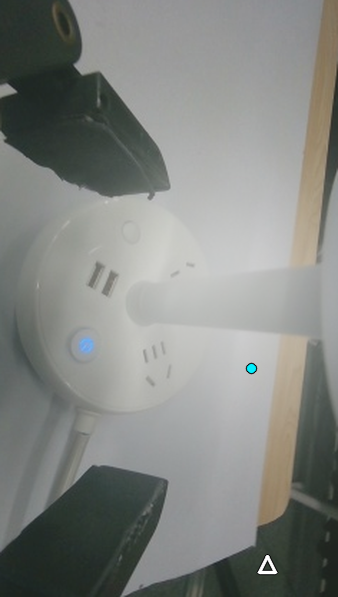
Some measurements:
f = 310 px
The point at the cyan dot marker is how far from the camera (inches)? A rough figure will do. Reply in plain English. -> It's roughly 11 inches from the lens.
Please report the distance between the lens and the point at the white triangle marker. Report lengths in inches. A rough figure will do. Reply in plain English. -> Depth: 52 inches.
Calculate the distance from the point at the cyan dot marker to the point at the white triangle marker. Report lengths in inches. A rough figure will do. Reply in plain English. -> It comes to 60 inches.
